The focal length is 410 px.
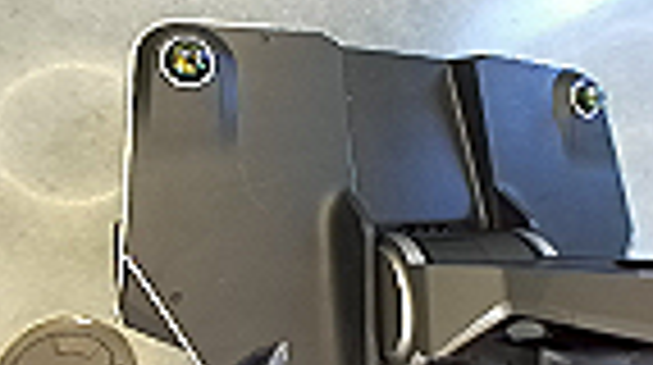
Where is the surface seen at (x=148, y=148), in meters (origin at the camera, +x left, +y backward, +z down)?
(0.173, -0.410, -0.034)

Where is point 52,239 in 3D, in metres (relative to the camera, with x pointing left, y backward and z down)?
(0.424, -0.659, 0.088)

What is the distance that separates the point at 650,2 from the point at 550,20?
0.364m

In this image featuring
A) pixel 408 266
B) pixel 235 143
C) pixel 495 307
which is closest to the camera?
pixel 495 307

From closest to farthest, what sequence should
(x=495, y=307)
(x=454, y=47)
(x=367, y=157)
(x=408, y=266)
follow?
(x=495, y=307)
(x=408, y=266)
(x=367, y=157)
(x=454, y=47)

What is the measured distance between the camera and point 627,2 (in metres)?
1.067

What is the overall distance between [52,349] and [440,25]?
3.029ft

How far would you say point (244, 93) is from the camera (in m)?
0.445

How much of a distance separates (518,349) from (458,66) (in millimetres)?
403

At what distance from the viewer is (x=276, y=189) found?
1.414 ft

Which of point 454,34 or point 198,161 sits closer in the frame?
point 198,161

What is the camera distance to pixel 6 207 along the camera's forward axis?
64.6 cm

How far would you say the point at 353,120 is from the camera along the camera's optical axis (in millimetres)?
515

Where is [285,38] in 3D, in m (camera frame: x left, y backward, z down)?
(0.046, -0.471, -0.164)

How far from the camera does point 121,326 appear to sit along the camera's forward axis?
67.4 centimetres

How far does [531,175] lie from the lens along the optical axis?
0.539 meters

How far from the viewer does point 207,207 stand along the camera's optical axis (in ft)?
1.357

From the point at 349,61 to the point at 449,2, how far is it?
1.642 feet

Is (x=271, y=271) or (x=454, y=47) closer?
(x=271, y=271)

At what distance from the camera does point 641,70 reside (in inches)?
41.85

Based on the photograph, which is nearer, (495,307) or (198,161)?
(495,307)

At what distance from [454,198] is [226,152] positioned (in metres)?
0.294

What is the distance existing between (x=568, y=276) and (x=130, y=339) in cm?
64.7
